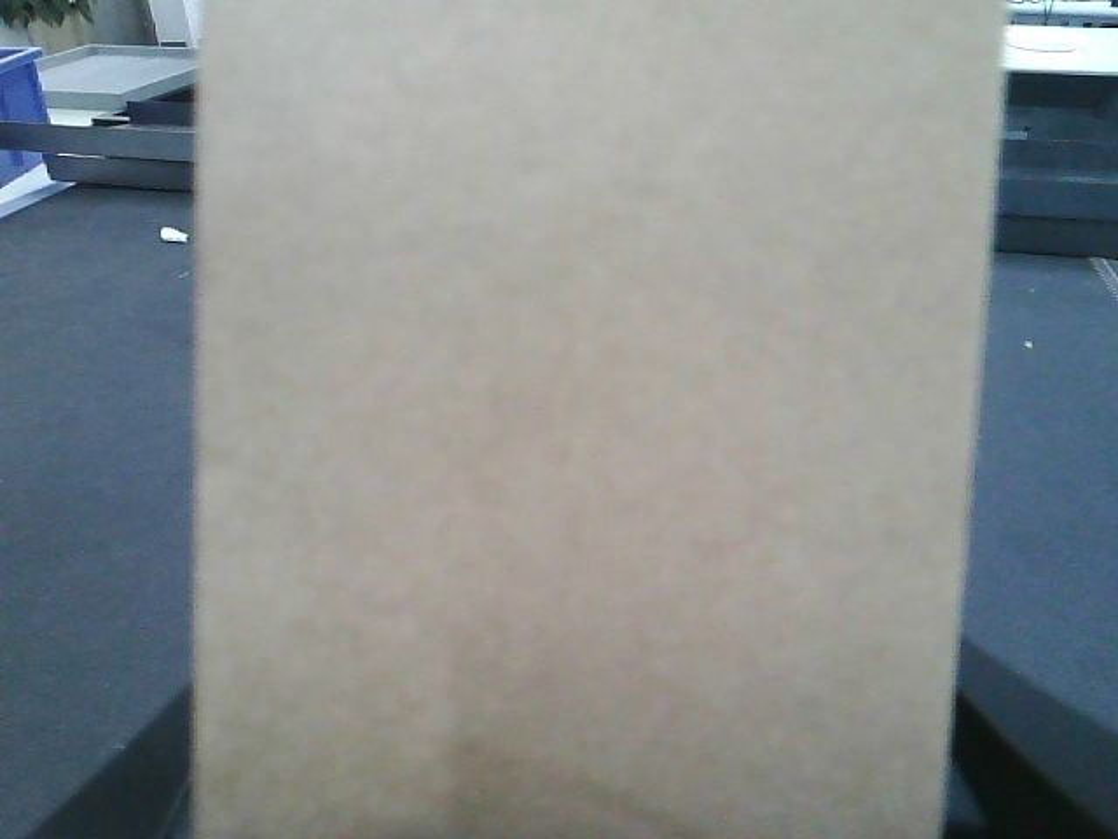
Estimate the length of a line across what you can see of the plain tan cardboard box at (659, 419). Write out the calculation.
True span ~ 6.5 cm
Opposite edges: (196, 419), (975, 419)
Span in pixels = 975 - 196 = 779 px
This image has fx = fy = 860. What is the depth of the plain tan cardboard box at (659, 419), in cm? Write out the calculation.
Distance = focal length * true span / span in pixels = 860 * 6.5 / 779 = 7.2 cm
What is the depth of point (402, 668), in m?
0.07
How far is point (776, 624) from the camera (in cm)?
7.2
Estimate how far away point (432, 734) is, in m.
0.07
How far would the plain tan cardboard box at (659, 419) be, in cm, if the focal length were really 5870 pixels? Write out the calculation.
Distance = focal length * true span / span in pixels = 5870 * 6.5 / 779 = 49.0 cm
